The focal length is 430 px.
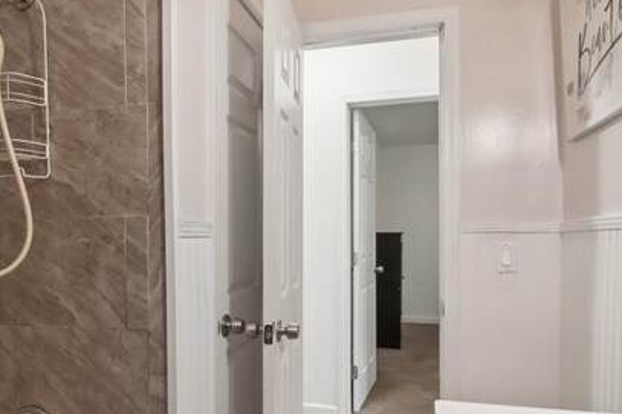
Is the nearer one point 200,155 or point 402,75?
point 200,155

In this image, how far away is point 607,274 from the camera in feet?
4.41

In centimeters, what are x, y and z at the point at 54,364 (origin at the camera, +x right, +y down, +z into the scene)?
(-70, 43, 112)

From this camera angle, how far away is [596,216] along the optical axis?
144 cm

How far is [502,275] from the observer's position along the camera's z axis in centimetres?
179

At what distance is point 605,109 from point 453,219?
2.13ft

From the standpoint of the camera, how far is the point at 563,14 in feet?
5.70

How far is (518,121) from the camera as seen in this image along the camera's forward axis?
6.02 feet

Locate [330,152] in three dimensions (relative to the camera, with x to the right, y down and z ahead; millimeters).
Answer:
(122, -344, 2918)

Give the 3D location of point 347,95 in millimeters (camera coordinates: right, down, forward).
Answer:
(230, -707, 2940)

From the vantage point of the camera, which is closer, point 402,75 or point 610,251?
point 610,251

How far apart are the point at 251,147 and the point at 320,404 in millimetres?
1897

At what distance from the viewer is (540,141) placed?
1813mm

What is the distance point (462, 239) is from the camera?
183cm

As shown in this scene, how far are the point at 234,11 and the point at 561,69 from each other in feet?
4.12

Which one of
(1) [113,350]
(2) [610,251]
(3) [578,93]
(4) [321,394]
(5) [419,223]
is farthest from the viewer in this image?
(5) [419,223]

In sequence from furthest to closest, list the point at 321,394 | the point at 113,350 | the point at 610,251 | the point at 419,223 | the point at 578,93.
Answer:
the point at 419,223 > the point at 321,394 > the point at 578,93 > the point at 610,251 > the point at 113,350

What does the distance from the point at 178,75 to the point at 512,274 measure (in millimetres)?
1460

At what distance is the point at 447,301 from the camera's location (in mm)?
1808

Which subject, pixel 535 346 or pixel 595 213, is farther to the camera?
pixel 535 346

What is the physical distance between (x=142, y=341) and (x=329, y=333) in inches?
73.6

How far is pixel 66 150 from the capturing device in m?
1.17

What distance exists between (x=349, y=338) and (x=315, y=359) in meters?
0.27
